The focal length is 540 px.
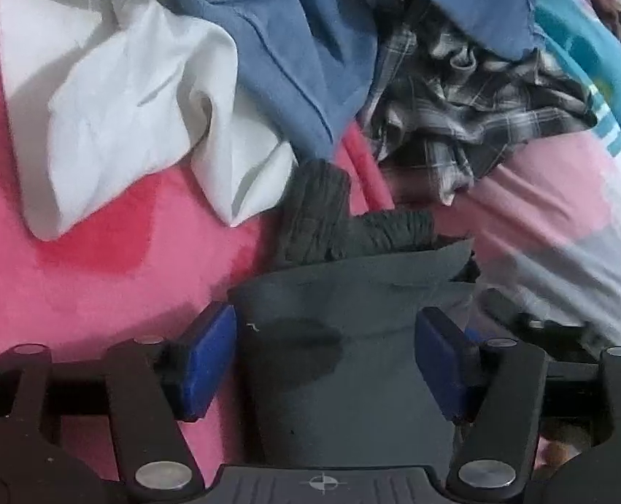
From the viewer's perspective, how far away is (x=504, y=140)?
424 millimetres

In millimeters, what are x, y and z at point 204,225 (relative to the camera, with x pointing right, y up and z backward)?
(-35, 9, -181)

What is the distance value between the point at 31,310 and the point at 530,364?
0.10 meters

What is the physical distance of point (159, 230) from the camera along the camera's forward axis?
15.9 cm

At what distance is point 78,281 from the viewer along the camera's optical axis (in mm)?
125

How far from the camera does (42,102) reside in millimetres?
113

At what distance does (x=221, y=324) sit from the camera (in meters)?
0.13

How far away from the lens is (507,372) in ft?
0.30

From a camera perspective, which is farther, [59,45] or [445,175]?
[445,175]

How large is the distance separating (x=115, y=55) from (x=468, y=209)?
1.297 ft

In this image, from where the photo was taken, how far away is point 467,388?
0.10m

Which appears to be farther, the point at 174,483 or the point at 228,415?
the point at 228,415

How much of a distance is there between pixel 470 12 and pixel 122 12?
225mm

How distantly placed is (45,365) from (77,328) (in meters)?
0.03

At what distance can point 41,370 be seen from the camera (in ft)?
0.29

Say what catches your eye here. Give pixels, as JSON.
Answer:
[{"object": "grey garment", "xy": [346, 351]}]

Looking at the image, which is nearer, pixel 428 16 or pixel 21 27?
pixel 21 27

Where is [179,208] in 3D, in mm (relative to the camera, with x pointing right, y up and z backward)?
(-41, 13, -169)
